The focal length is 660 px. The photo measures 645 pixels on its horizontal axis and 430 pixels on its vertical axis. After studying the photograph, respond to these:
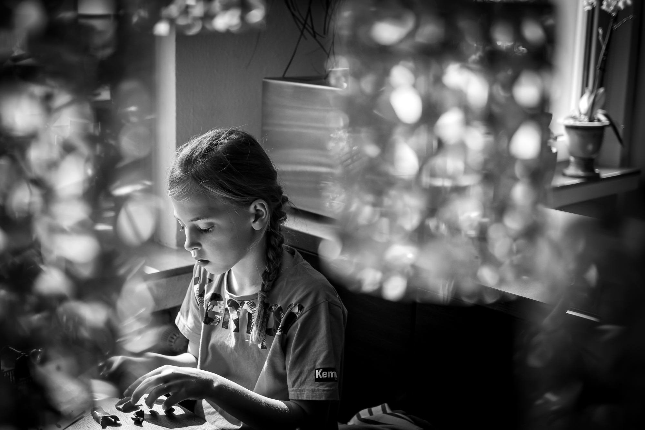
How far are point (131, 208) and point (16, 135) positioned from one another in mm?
258

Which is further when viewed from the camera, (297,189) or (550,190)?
(297,189)

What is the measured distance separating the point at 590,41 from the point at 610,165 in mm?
275

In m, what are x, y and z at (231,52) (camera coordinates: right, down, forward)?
(-0.18, -0.33, 1.32)

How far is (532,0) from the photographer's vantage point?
94cm

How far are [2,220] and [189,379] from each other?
0.56 metres

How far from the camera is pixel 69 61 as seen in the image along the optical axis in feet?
3.73

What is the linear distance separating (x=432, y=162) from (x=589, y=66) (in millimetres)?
614

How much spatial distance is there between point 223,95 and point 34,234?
45 cm

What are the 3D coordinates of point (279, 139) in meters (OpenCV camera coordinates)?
(-0.09, -0.15, 1.33)

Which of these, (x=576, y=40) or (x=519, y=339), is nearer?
(x=519, y=339)

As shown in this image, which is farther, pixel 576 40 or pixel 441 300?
pixel 576 40

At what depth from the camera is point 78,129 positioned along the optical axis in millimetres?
1176

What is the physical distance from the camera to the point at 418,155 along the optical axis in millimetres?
1078

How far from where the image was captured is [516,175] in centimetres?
103

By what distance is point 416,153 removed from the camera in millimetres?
1080

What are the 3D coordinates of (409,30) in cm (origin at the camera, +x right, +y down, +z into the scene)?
(14, -29, 104)

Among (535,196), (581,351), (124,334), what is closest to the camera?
(581,351)

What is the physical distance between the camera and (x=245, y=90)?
1363 millimetres

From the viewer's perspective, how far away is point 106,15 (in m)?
1.16

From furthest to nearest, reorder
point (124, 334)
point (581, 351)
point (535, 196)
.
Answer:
point (124, 334) → point (535, 196) → point (581, 351)

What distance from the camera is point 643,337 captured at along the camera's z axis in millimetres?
814

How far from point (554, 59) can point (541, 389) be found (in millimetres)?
475
